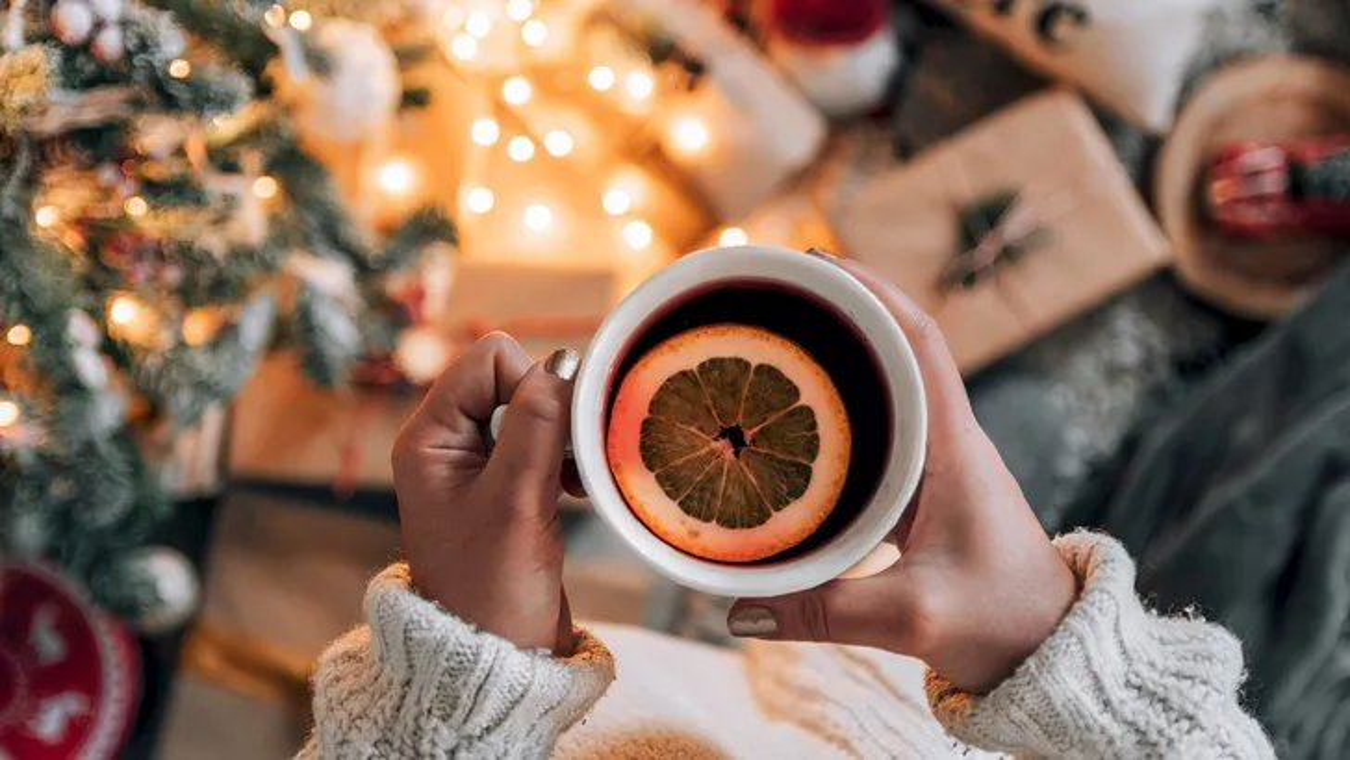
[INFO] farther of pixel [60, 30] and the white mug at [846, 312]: Pixel [60, 30]
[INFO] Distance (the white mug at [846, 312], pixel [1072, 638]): 11.0 centimeters
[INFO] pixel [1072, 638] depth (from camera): 43.2 centimeters
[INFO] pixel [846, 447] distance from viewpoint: 42.4 centimeters
